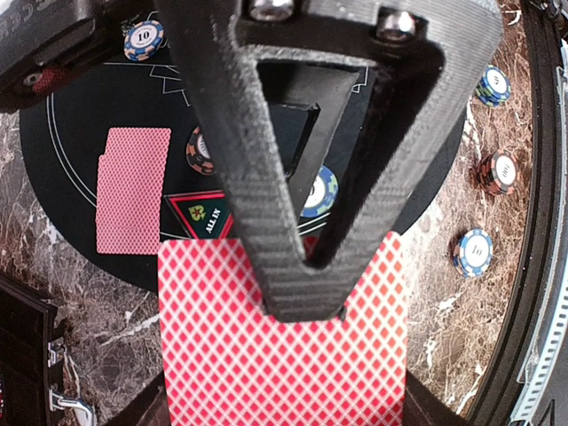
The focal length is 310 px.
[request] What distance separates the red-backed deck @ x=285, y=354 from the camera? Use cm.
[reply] 6.9 cm
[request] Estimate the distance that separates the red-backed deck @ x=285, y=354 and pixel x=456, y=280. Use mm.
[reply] 240 mm
